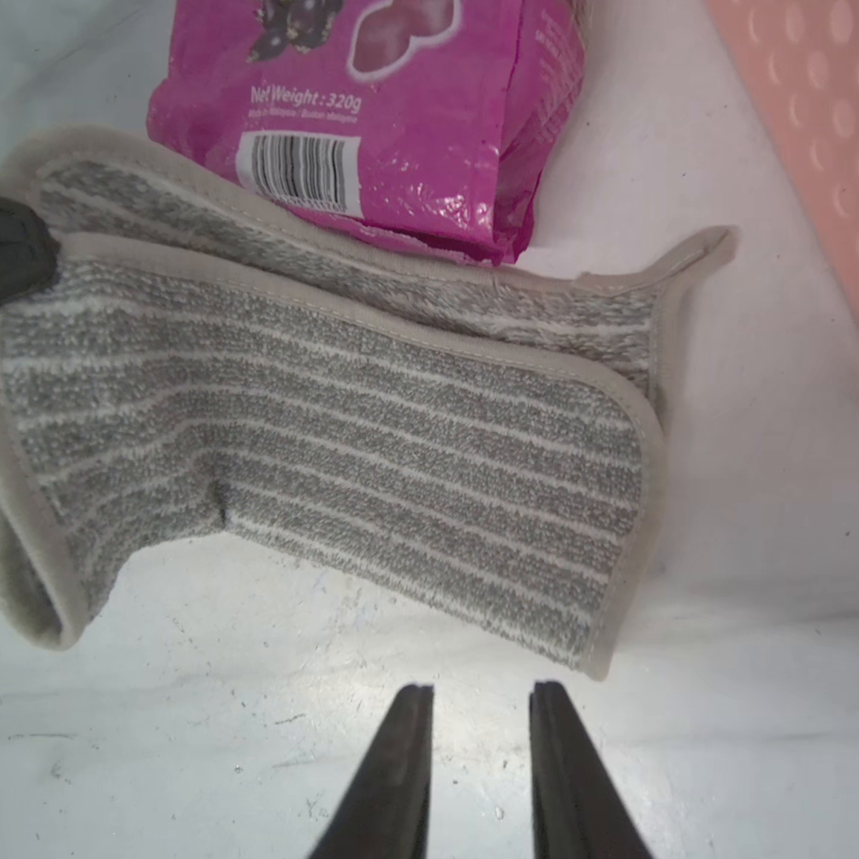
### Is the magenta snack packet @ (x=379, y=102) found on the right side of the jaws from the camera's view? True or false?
false

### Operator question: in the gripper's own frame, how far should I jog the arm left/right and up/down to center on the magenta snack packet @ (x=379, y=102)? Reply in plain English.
Aligning the claw with the magenta snack packet @ (x=379, y=102) in the gripper's frame takes 3.5 centimeters to the left and 10.2 centimeters up.

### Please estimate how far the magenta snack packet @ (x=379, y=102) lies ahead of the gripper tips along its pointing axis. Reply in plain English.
Along the tool axis, the magenta snack packet @ (x=379, y=102) sits beyond the tool tip by 11.6 centimeters.

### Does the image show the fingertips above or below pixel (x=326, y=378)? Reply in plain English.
The fingertips appear below pixel (x=326, y=378) in the image.

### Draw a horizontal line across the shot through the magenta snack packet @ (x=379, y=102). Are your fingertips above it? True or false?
False.

